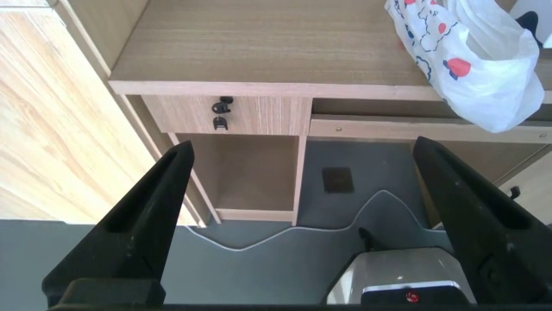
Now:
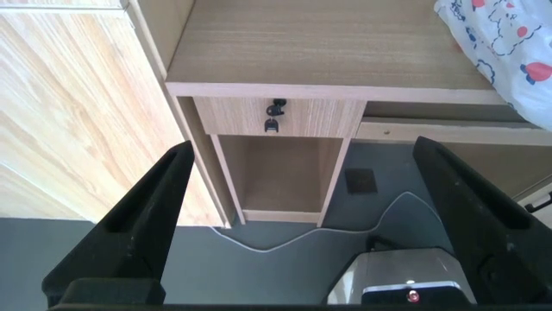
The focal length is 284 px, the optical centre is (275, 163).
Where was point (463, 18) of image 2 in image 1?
[402, 16]
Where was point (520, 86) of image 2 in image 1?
[447, 82]
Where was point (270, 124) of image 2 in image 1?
[218, 122]
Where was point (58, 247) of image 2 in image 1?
[32, 248]
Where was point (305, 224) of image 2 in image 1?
[280, 222]
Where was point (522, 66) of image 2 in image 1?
[444, 61]
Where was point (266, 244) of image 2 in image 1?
[241, 242]
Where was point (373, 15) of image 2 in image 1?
[324, 13]
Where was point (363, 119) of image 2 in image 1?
[312, 116]
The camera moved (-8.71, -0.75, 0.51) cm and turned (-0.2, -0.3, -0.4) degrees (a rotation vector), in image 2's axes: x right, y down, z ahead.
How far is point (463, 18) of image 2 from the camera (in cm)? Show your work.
In image 1: (402, 16)
Lens distortion: small
Without the rotation = (402, 16) rotated by (0.2, 0.3, 0.4) degrees = (405, 15)
Parallax in x = 405 - 463 = -58 px
Pixels from centre = 405 - 275 = 130 px
Depth = (focal length * move right - pixels from centre * move ahead) / parallax = (284 * (-8.71) - 130 * 0.51) / (-58) = (-2473.64 - 66.3) / (-58) = -2539.94 / (-58) = 43.8 cm
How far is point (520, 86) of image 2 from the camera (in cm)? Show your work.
In image 1: (447, 82)
Lens distortion: small
Without the rotation = (447, 82) rotated by (0.2, 0.3, 0.4) degrees = (450, 82)
Parallax in x = 450 - 520 = -70 px
Pixels from centre = 450 - 275 = 175 px
Depth = (focal length * move right - pixels from centre * move ahead) / parallax = (284 * (-8.71) - 175 * 0.51) / (-70) = (-2473.64 - 89.25) / (-70) = -2562.89 / (-70) = 36.6 cm
